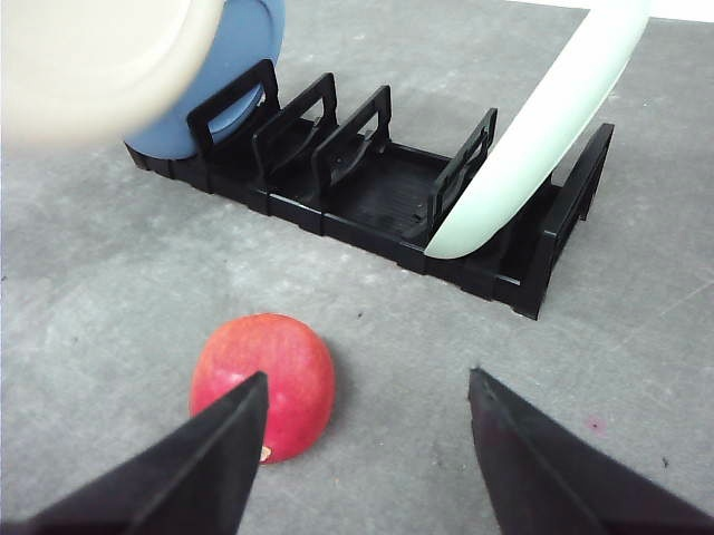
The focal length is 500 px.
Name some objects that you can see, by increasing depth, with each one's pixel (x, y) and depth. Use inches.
1. cream white plate: [563, 103], 8.6 in
2. red apple: [297, 365], 10.1 in
3. cream white plate: [74, 70], 11.6 in
4. blue plate: [250, 31], 16.3 in
5. black dish rack: [349, 183], 17.1 in

